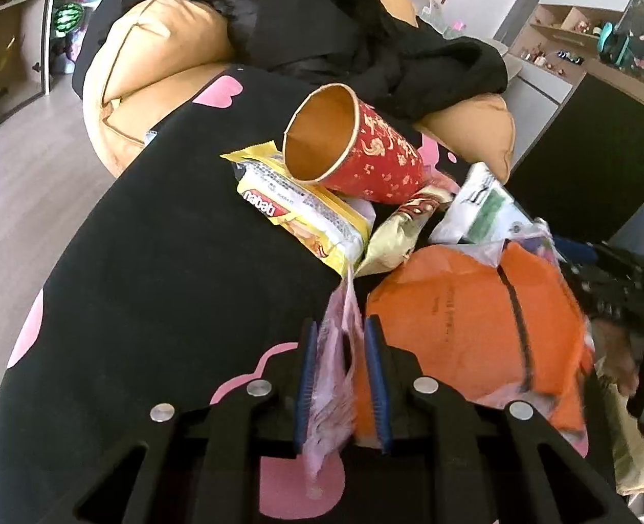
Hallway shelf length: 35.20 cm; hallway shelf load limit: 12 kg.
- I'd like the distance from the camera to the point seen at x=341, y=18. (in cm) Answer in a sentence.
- It's 38.4 cm away.
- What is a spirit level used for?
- It is used to check whether a surface is level or upright.
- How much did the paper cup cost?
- Can't tell from the photo.
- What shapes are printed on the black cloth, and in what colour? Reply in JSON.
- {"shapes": "hearts", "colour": "pink"}
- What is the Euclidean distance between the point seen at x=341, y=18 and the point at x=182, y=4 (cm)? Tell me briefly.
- Best guess: 24.9 cm.
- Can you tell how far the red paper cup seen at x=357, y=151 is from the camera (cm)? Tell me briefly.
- Somewhere near 16.4 cm.
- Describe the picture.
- A black two-jawed gripper holds a piece of thin pinkish plastic over a black cloth with pink shapes, where a paper cup, snack wrappers and an orange bag lie.
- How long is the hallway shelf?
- The hallway shelf is 35.20 cm long.
